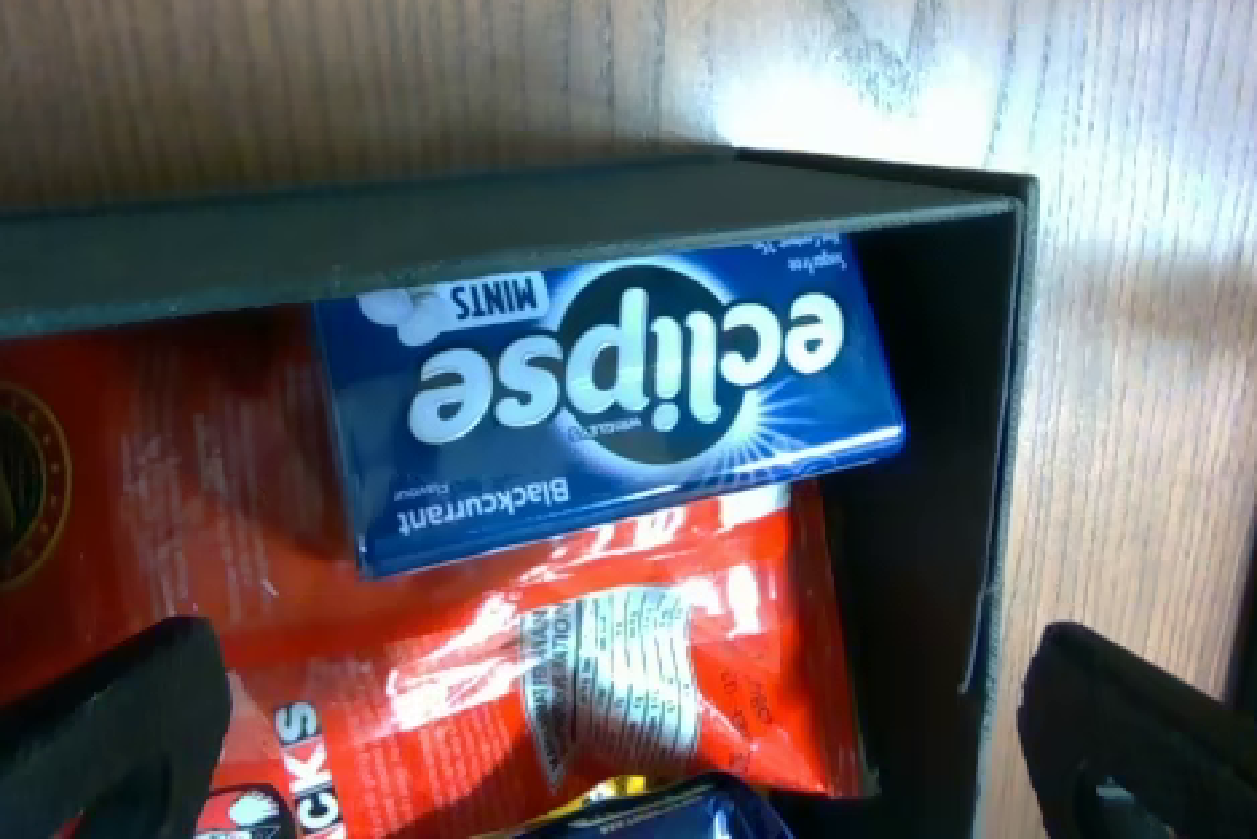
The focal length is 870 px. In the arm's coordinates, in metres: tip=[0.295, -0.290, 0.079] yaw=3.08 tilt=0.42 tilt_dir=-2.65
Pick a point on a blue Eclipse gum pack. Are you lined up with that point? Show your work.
Blue Eclipse gum pack: at (566, 398)
Where the gripper would land: (523, 528)
Gap right in the image ≈ 0.003 m
Gap up in the image ≈ 0.023 m
Image right, in the arm's axes = (cos(yaw), sin(yaw)) = (cos(3.08), sin(3.08)) = (-0.998, 0.062)
Image up, in the arm's axes = (-sin(yaw), cos(yaw)) = (-0.062, -0.998)
Move = gap right · image right + gap up · image up = 0.003 · (-0.998, 0.062) + 0.023 · (-0.062, -0.998) = (-0.004, -0.023) m
Target = tip + move = (0.295, -0.290) + (-0.004, -0.023) = (0.291, -0.313) m
Distance to move = √((-0.004)² + (-0.023)²) = 0.023 m
Lined up (within 0.02 m)? 0.023 ≥ 0.02, so no
